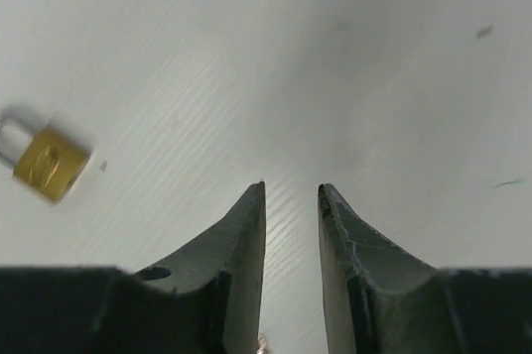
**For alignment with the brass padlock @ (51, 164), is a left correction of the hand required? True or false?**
True

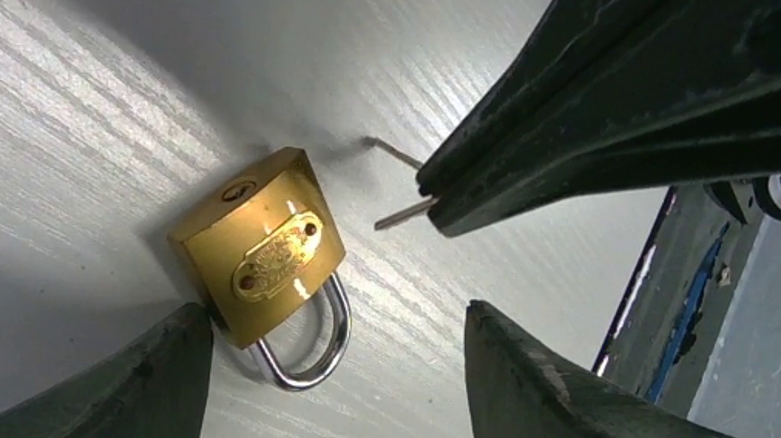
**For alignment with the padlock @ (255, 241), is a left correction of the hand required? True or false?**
True

